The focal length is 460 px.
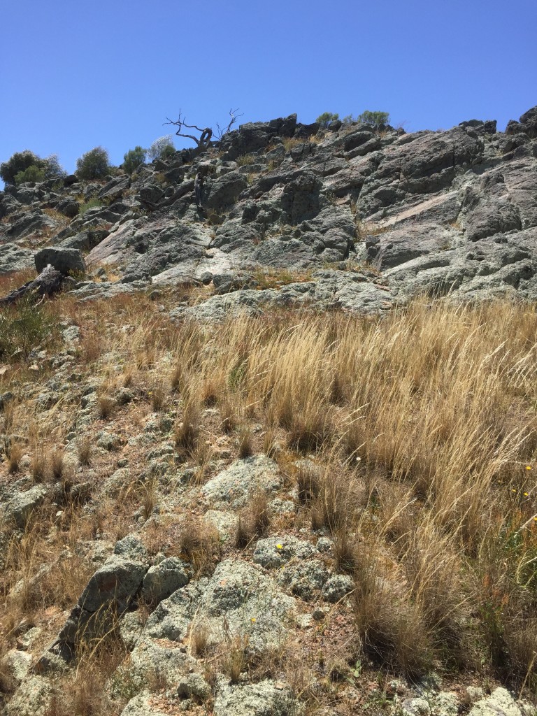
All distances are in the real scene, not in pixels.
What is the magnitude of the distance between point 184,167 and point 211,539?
22151 millimetres

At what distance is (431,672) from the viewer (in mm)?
2393

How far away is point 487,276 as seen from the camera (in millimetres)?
9133

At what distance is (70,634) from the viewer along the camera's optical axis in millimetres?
3191

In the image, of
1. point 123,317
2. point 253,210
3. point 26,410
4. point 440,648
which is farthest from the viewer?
point 253,210

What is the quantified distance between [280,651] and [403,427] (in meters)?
2.14

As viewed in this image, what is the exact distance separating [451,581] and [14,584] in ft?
11.0

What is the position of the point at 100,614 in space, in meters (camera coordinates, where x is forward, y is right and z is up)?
(3.22, -1.18, -1.80)

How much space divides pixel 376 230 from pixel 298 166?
6512 mm

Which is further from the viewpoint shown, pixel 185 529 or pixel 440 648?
pixel 185 529

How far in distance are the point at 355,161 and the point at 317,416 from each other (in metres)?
15.0

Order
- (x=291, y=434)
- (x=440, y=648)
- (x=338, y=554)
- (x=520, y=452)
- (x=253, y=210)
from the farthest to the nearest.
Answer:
(x=253, y=210) > (x=291, y=434) > (x=520, y=452) > (x=338, y=554) > (x=440, y=648)

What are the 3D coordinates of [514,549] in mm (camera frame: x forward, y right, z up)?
(2758, 1473, -1147)

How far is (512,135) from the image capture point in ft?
44.7

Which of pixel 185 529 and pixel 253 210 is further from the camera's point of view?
pixel 253 210

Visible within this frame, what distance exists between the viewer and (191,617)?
120 inches

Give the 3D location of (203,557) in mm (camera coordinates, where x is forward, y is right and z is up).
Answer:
(3332, -472, -1442)

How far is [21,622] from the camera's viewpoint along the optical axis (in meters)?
3.35

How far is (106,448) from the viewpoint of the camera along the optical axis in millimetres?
5051

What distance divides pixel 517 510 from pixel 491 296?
620cm

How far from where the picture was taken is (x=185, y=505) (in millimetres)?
3926

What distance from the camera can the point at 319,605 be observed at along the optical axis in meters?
2.88

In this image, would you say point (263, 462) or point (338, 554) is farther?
point (263, 462)
